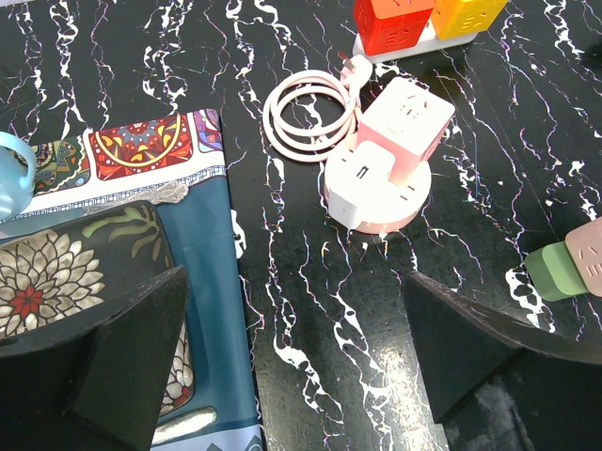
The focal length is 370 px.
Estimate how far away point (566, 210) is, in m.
0.355
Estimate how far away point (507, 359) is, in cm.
7.8
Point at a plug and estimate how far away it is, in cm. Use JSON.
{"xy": [369, 204], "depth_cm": 29.6}
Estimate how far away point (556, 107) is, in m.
0.397
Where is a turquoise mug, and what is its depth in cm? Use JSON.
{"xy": [15, 178], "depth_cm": 35.4}
